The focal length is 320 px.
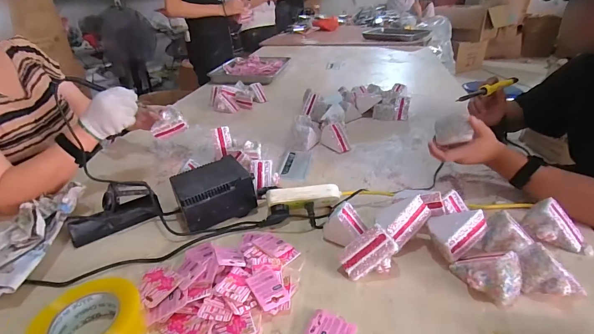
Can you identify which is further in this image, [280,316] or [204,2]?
[204,2]

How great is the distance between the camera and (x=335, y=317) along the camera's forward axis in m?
0.444

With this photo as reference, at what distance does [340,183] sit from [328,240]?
0.702 ft

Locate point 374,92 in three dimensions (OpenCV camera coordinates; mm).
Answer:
(308, -295, 1268)

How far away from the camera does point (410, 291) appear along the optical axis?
0.494 metres

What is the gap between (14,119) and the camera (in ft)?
2.553

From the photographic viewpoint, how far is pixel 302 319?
1.488 feet

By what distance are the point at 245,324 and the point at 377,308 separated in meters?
0.191

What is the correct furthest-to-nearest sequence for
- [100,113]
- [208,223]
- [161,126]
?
[161,126], [100,113], [208,223]

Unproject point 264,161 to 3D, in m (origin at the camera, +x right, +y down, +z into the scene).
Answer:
(-0.074, -0.012, 0.734)

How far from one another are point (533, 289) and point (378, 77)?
1575 mm

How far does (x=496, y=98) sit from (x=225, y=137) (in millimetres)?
742

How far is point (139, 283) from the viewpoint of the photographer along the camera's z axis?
0.517 m

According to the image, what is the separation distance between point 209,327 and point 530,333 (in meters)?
0.425

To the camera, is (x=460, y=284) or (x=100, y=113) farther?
(x=100, y=113)

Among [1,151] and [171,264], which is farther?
[1,151]

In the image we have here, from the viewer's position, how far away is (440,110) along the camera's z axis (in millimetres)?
1209

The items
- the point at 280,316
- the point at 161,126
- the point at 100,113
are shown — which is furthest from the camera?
the point at 161,126

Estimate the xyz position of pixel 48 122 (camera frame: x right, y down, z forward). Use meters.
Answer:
(-0.657, -0.117, 0.844)

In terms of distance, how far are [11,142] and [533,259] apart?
1.080 m

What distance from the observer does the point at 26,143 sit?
783 mm

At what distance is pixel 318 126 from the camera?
109.4 centimetres

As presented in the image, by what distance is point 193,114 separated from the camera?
1.229 meters
